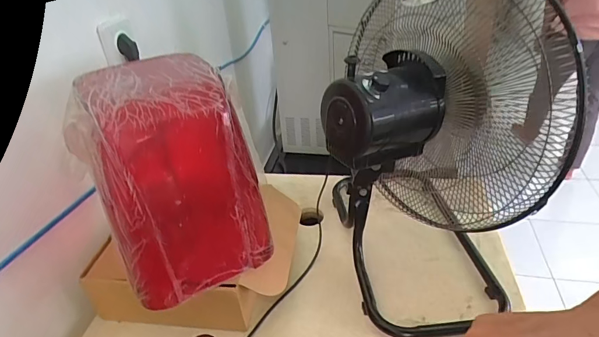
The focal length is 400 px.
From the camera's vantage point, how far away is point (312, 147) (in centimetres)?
130.6

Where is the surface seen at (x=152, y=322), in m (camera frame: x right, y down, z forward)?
(-0.237, 0.248, 0.648)

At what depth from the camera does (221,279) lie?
575 millimetres

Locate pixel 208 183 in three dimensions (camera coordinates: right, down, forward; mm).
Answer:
(-115, 19, 505)

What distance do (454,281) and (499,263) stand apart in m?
0.091

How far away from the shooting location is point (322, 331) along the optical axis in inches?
24.33

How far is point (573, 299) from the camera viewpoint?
69.93 inches

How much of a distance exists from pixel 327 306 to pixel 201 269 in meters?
0.228

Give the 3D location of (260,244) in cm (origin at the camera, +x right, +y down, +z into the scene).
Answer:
(-5.7, 11.2, 59.0)

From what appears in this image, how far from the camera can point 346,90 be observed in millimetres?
534

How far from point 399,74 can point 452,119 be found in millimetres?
175

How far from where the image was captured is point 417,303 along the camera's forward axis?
65.4 cm

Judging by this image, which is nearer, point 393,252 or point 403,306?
point 403,306

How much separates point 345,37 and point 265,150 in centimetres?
57.2

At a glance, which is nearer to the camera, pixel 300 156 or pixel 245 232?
pixel 245 232

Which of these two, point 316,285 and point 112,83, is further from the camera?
point 316,285

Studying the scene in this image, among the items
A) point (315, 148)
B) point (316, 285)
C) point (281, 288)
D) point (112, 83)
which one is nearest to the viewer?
point (112, 83)

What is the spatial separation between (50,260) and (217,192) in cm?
33.9

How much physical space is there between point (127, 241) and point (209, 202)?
10.8cm

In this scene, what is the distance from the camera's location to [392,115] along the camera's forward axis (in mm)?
568

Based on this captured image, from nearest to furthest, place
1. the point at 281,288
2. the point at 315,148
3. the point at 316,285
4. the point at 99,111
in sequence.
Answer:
the point at 99,111 → the point at 281,288 → the point at 316,285 → the point at 315,148

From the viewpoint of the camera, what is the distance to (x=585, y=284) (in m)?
1.770

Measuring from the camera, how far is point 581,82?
50.9 cm
